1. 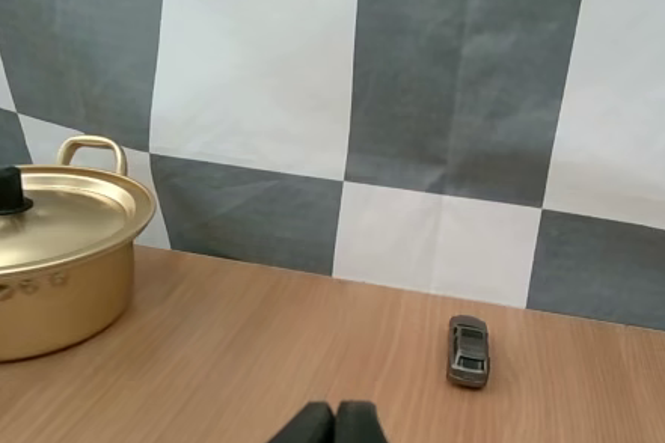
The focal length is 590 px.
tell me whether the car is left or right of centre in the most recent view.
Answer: right
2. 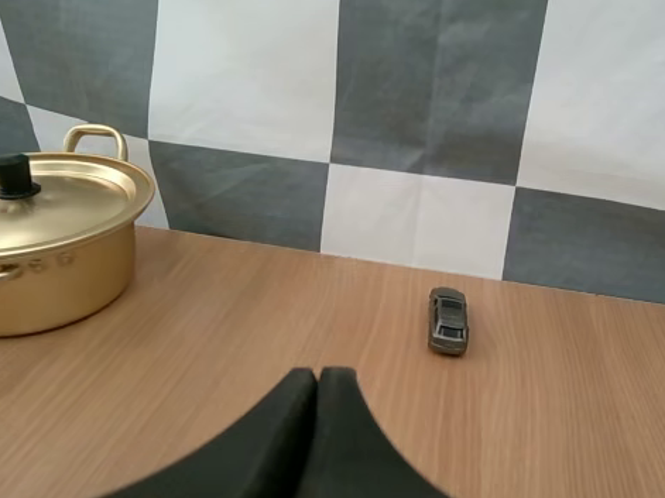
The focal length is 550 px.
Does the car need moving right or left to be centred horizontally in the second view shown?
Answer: left
